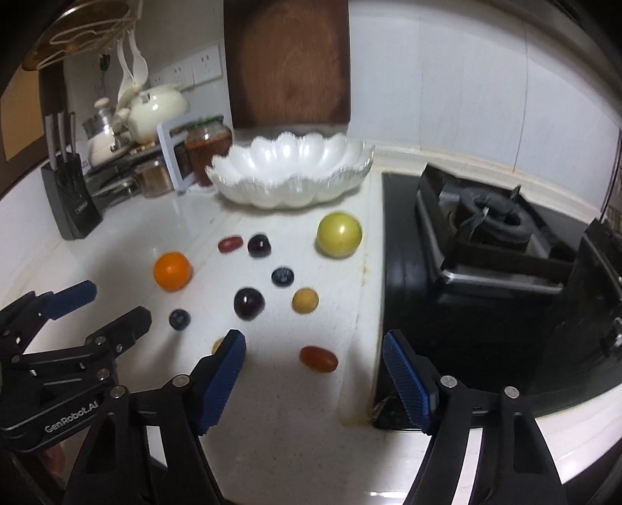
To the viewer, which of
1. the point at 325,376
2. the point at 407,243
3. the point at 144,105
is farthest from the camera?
the point at 144,105

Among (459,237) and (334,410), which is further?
(459,237)

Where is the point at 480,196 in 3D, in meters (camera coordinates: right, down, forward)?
(0.239, -0.101, 0.274)

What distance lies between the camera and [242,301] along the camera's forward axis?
199mm

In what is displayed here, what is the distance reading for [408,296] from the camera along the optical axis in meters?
0.212

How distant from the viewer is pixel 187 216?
372mm

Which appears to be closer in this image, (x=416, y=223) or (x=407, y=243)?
(x=407, y=243)

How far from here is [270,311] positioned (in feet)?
0.709

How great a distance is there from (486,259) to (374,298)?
0.404 feet

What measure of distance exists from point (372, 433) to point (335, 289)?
0.137m

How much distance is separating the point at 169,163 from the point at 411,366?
0.508 metres

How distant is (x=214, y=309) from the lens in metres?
0.220

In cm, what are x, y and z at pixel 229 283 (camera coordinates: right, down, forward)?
(-9.1, 1.8, 24.7)

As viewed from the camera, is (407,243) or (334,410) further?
(407,243)

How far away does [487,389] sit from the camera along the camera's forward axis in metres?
0.133

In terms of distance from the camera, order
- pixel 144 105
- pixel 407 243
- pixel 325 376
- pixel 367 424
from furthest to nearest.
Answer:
pixel 144 105, pixel 407 243, pixel 325 376, pixel 367 424

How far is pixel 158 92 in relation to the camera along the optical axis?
333mm

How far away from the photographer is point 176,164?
400 mm

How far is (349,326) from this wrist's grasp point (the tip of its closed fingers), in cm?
7.7

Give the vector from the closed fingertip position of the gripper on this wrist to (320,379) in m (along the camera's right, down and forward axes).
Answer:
(0.004, 0.047, 0.036)

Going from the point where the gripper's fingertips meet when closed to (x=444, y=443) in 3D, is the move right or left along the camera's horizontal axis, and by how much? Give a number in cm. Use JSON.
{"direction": "right", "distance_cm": 3.3}

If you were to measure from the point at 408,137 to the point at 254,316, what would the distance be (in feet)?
1.536

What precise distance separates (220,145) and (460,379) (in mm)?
507

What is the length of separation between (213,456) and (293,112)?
54.8cm

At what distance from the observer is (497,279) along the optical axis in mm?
202

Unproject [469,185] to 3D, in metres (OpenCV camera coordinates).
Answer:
(0.245, -0.128, 0.306)

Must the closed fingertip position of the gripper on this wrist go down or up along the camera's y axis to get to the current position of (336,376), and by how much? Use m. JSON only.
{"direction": "down", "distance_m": 0.046}
